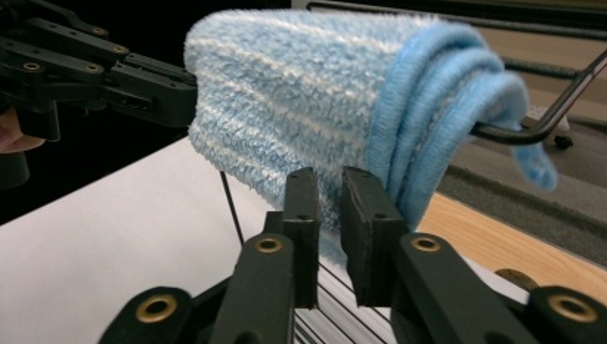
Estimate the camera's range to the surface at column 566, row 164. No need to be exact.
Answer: 137 centimetres
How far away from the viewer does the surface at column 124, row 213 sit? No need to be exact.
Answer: 46 centimetres
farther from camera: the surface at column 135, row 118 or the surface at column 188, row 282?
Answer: the surface at column 135, row 118
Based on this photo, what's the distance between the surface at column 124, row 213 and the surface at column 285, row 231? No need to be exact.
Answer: 47 centimetres
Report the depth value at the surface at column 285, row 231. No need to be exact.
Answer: 8 centimetres
